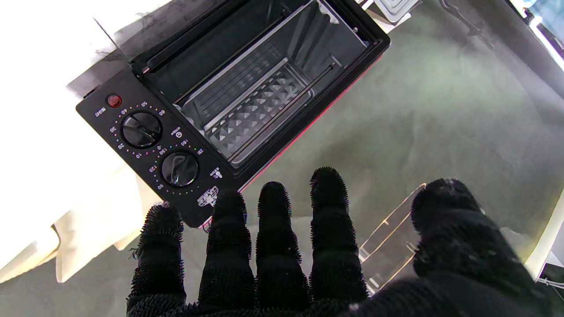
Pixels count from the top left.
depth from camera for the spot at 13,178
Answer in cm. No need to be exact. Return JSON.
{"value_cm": 28}
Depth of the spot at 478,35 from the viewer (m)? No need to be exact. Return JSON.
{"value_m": 0.97}
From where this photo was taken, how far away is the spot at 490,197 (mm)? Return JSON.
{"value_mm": 807}
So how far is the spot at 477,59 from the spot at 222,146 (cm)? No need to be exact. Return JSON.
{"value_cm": 110}
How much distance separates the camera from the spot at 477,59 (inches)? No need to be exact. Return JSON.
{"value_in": 37}
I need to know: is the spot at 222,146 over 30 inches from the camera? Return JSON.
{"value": false}
